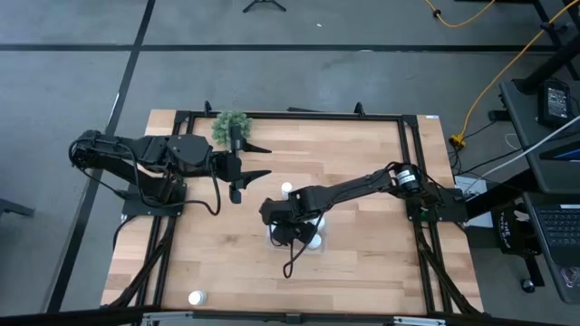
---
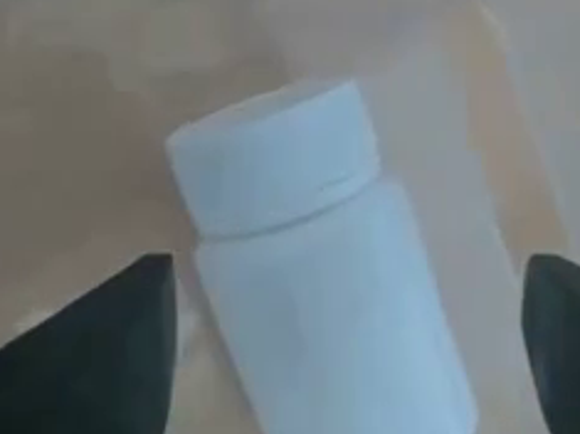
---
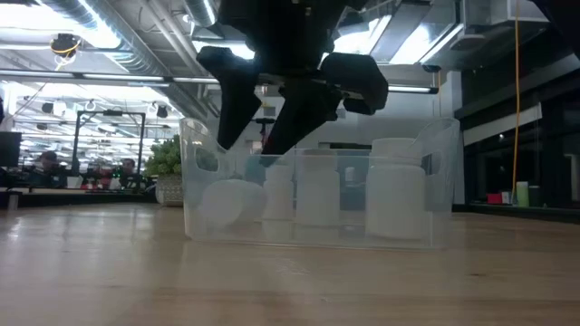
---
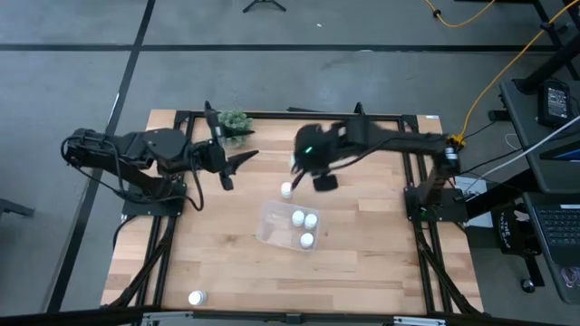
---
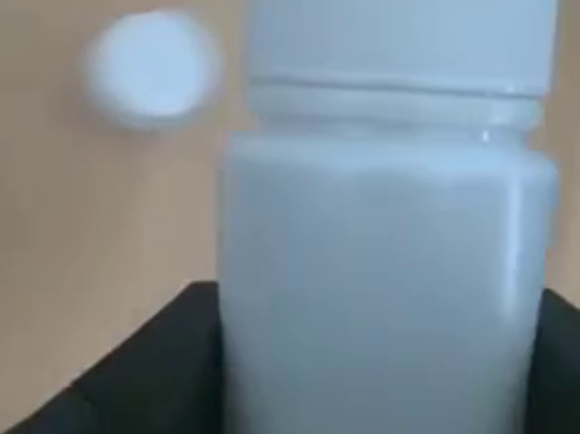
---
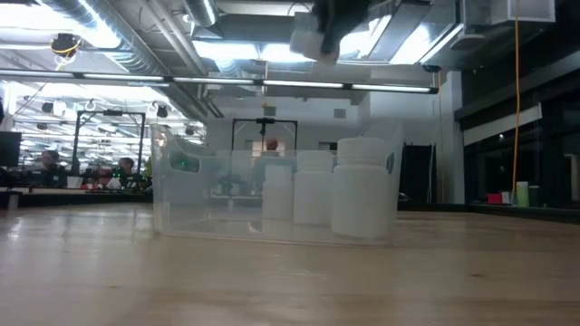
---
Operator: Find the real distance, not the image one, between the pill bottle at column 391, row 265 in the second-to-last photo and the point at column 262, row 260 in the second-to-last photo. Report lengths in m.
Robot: 0.014 m
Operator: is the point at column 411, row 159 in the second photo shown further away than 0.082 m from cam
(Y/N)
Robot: Y
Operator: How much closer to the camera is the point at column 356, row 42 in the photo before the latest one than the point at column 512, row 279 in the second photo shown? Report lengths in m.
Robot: 0.117 m
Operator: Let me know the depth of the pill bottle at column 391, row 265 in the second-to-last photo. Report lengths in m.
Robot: 0.081 m
